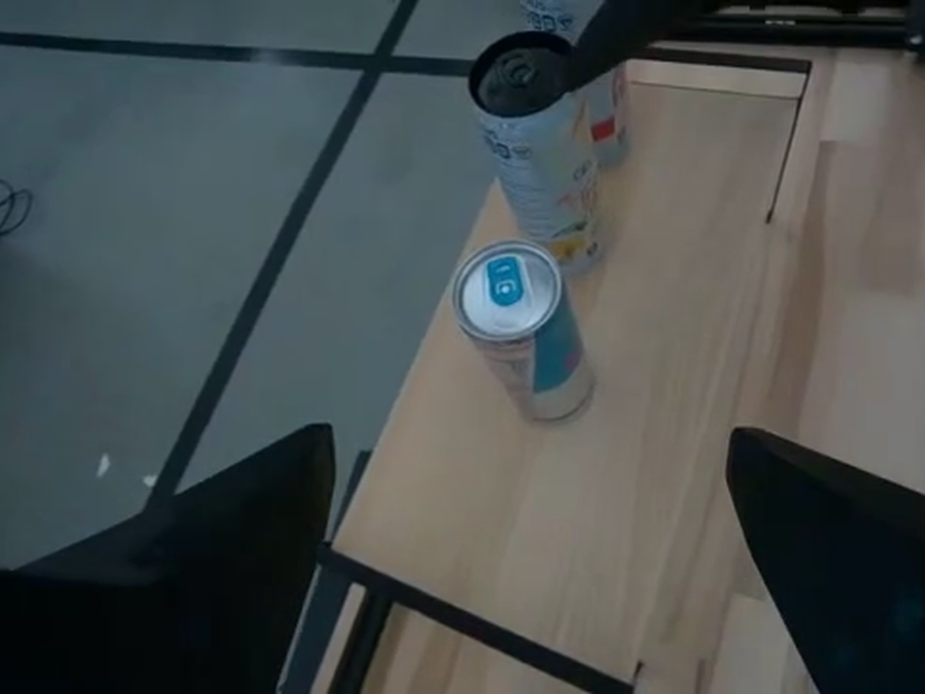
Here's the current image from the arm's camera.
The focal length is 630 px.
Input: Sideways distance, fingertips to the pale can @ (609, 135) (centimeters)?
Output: 6.9 cm right
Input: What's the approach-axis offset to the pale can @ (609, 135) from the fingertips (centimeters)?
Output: 35.5 cm
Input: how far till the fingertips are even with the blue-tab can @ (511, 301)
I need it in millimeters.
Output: 176 mm
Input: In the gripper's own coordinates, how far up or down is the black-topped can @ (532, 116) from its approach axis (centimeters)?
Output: 6.0 cm up
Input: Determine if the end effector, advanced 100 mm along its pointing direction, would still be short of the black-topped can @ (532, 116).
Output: yes
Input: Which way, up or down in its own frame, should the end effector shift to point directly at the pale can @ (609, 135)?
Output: up
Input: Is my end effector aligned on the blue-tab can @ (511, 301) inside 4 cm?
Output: yes
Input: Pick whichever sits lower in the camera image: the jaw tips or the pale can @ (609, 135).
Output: the jaw tips
